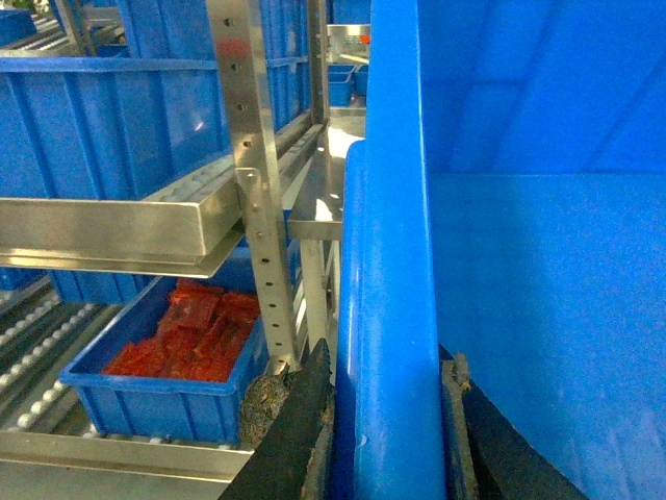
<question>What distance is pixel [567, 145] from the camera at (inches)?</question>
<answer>10.4in</answer>
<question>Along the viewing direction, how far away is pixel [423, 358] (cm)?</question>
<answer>7.9cm</answer>
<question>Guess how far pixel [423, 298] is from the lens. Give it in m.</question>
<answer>0.084m</answer>
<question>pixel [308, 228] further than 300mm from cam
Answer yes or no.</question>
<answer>Yes</answer>
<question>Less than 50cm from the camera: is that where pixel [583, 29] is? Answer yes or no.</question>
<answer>Yes</answer>
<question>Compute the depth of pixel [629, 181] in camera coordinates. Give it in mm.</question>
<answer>281mm</answer>
